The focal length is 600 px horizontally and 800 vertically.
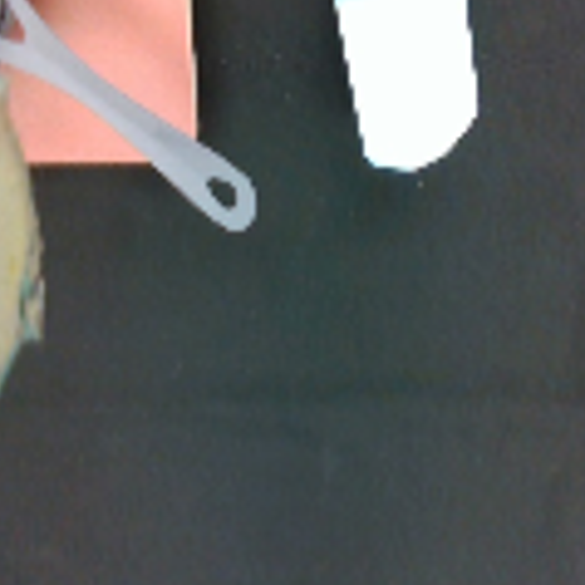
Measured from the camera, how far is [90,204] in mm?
340

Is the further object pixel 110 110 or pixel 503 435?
pixel 503 435

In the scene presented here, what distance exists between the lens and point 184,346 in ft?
1.19

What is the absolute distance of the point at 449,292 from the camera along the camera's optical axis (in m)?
0.35

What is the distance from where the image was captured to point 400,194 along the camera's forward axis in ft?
1.11

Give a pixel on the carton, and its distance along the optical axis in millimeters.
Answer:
[405, 71], 258 millimeters

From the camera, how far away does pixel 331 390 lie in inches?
14.63

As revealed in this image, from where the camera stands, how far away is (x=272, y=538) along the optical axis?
402 mm

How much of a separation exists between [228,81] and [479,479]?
0.795ft

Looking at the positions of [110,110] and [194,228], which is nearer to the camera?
[110,110]

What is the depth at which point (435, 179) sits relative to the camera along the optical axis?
0.34 m

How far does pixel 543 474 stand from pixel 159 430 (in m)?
0.24

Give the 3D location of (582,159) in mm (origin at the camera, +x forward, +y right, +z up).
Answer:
(333, 161, 55)

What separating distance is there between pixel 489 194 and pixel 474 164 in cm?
1.6

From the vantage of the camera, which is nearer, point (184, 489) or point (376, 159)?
point (376, 159)

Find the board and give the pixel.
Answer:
[110, 71]

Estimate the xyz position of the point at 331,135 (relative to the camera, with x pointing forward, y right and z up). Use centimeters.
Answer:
(33.1, 2.2, 6.5)

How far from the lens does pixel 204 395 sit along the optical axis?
1.223 feet

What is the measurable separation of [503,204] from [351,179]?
3.43 inches

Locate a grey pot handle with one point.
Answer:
(208, 189)
